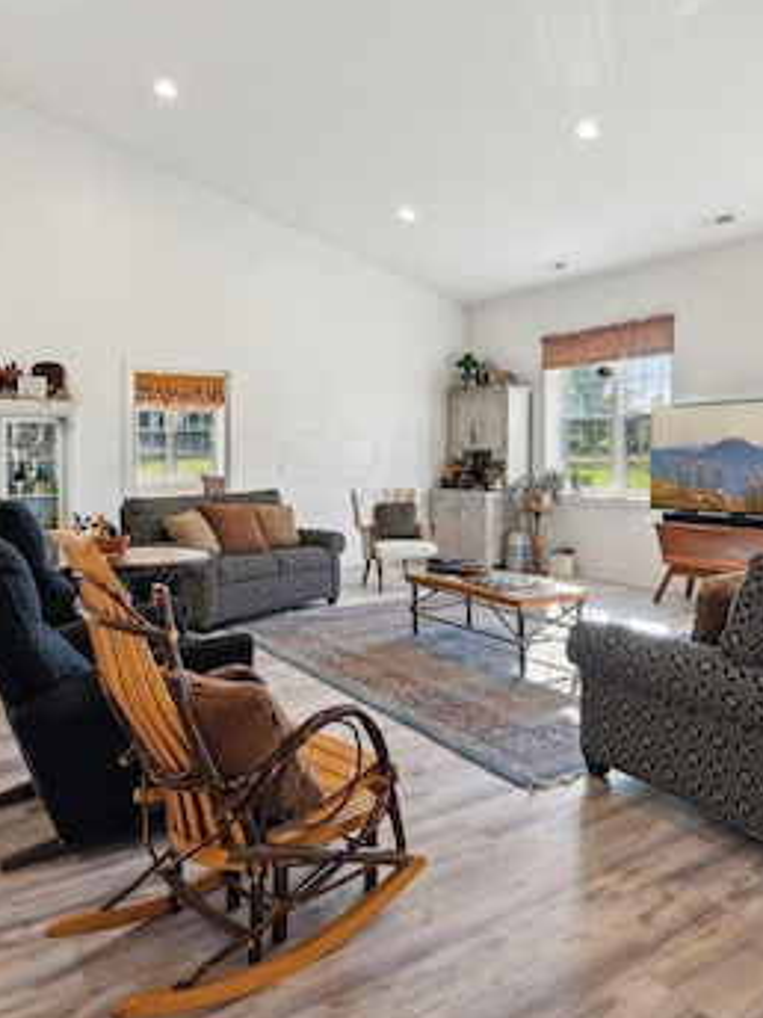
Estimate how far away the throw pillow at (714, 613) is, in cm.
279.5
